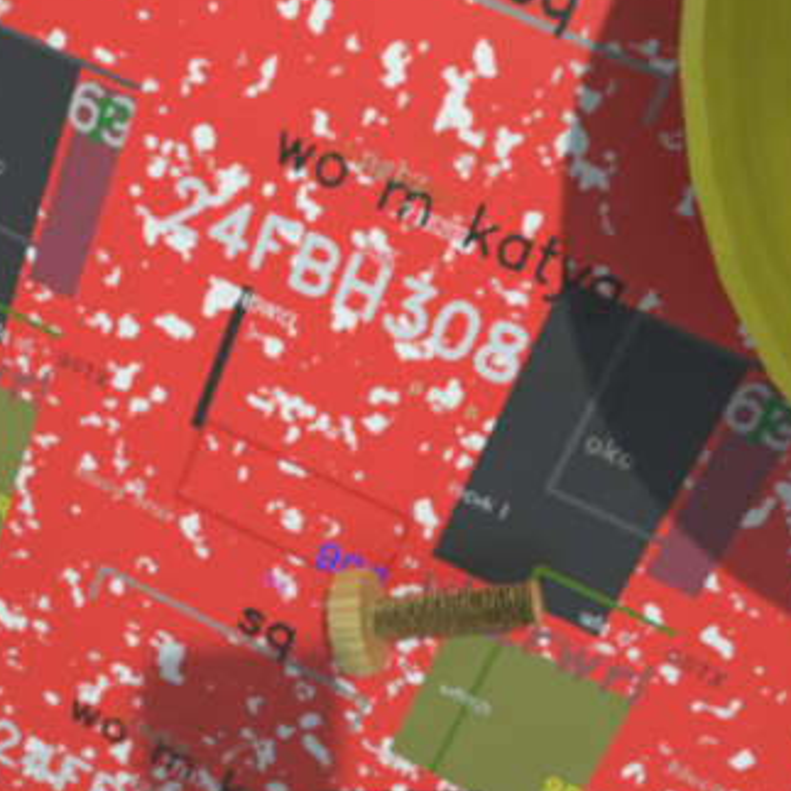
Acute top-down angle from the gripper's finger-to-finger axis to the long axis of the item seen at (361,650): 11°
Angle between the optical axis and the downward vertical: 19°
